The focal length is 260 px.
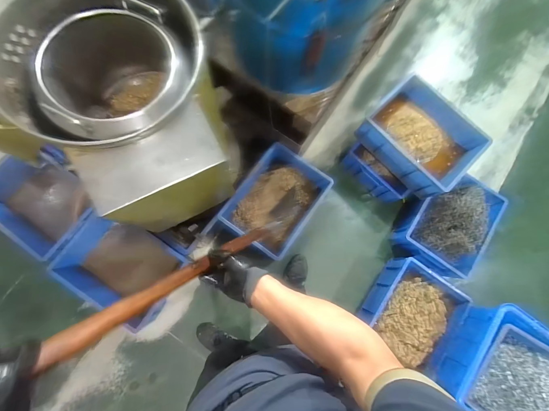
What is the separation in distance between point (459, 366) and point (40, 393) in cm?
176.2

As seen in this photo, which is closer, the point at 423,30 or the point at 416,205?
the point at 416,205

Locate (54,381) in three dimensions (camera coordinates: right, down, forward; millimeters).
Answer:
(-964, 773, 1131)

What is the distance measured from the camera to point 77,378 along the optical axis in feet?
3.797

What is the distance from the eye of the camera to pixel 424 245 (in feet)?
4.099

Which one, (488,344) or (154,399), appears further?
(154,399)

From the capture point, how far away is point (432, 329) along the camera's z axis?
112.0cm

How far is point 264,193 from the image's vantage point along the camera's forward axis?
4.310ft

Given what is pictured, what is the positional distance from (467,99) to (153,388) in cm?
234.3

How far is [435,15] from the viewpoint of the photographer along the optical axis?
1575mm

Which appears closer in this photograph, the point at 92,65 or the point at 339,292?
the point at 92,65

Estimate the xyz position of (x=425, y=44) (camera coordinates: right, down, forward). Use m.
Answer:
(0.957, -1.024, 1.636)

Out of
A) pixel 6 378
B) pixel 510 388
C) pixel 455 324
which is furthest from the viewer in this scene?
pixel 455 324

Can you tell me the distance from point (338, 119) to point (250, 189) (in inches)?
26.97

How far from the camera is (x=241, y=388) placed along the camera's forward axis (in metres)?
0.400

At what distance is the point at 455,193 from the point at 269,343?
1.095 metres

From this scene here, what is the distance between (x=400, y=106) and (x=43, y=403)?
2054 mm

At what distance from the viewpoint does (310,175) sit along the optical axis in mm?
1298

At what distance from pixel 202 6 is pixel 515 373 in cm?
188.7

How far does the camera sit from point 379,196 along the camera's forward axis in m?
1.374

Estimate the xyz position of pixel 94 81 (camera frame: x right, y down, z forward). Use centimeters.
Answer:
(-58.6, -40.4, 84.2)

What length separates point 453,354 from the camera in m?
1.113

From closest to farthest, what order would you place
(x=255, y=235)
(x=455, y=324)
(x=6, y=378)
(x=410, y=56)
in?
(x=6, y=378) → (x=255, y=235) → (x=455, y=324) → (x=410, y=56)
